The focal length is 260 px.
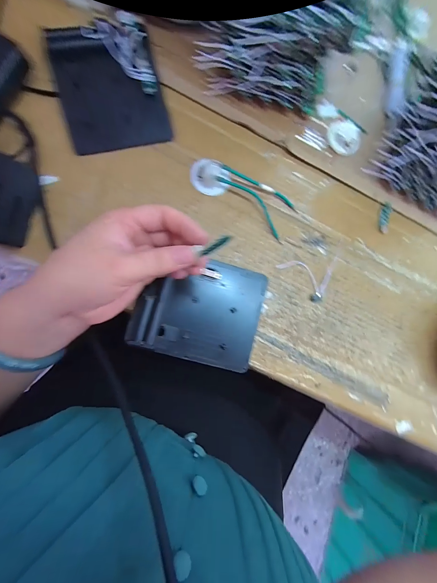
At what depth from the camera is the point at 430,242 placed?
1.121 ft

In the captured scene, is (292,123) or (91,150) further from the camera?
(292,123)

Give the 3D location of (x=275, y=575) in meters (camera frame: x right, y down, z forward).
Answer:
(0.038, 0.188, 0.172)

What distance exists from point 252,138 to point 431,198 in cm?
23.1

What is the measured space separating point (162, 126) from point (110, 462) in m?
0.326

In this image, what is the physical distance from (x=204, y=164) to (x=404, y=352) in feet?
1.077

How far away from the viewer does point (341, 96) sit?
1.088 feet

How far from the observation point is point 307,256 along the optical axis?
31.2 cm

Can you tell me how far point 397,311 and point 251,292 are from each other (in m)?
0.192

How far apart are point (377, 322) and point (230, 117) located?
30.5 cm

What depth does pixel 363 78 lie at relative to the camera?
0.335 m

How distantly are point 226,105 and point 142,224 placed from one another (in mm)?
213

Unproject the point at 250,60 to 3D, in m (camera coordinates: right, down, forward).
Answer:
(0.032, -0.230, 0.260)

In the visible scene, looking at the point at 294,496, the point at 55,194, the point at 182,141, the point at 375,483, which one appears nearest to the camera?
the point at 55,194

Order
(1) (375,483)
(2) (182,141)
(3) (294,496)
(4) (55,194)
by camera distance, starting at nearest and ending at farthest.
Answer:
(4) (55,194) → (2) (182,141) → (1) (375,483) → (3) (294,496)

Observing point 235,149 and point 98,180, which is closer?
point 98,180

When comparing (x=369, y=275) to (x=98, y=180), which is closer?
(x=98, y=180)

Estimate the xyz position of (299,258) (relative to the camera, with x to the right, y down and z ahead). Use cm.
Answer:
(9.7, -3.9, 31.1)

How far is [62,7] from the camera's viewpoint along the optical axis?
0.284 m

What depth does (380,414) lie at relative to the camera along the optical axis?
307 mm

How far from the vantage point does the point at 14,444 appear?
154 millimetres

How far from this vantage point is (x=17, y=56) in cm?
25.2

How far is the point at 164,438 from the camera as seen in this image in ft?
0.701
